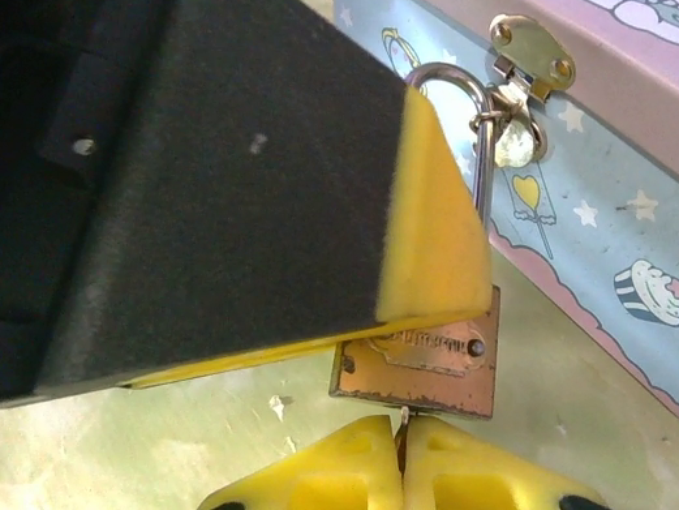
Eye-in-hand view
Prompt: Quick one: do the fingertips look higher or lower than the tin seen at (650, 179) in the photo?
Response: lower

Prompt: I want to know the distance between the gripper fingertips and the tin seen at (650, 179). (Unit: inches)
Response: 2.8

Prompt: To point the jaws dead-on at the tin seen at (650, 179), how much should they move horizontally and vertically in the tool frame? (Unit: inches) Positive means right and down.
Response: [2.0, -1.6]

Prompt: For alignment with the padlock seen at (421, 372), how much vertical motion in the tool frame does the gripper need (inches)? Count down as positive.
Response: -0.6

